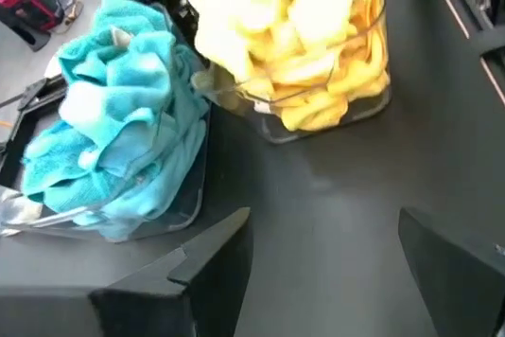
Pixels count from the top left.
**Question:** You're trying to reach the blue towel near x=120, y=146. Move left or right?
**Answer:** left

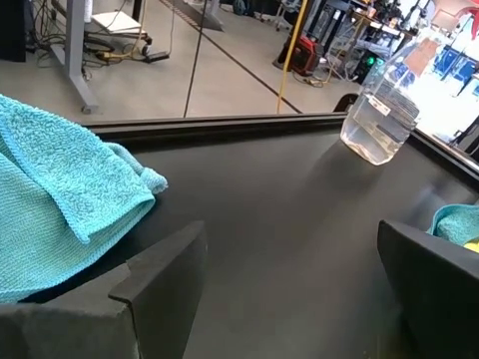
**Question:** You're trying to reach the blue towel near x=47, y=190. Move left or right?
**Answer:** left

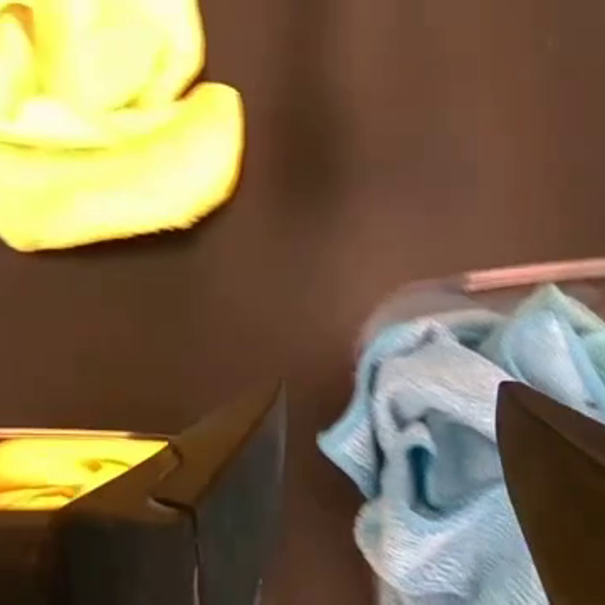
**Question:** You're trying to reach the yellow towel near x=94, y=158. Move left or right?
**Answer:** left

